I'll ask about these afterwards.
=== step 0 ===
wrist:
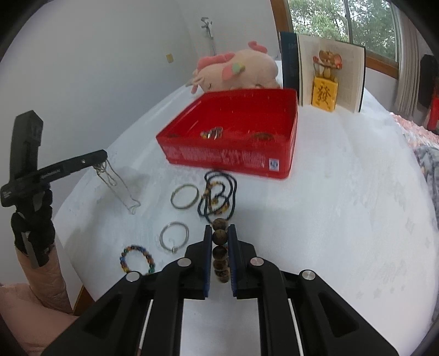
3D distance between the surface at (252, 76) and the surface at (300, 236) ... 48.6 centimeters
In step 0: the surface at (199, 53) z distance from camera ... 153.0 centimeters
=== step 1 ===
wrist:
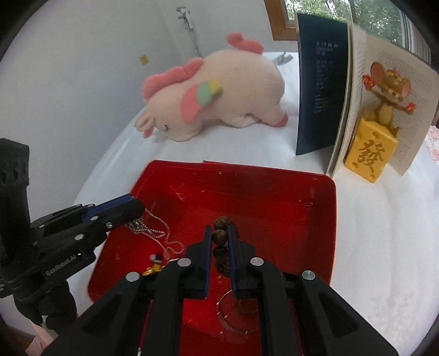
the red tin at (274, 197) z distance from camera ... 20.9 centimeters
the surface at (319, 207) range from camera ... 16.7 centimeters
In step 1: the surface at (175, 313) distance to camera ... 4.8 centimeters
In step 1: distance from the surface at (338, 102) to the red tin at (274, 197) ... 16.7 centimeters
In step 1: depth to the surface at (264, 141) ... 28.8 centimeters
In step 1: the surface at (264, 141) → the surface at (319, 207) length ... 16.3 centimeters
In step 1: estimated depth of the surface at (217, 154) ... 30.1 centimeters
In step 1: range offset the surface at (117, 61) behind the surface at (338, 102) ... 64.4 centimeters
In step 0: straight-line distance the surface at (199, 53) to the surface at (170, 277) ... 219.7 centimeters
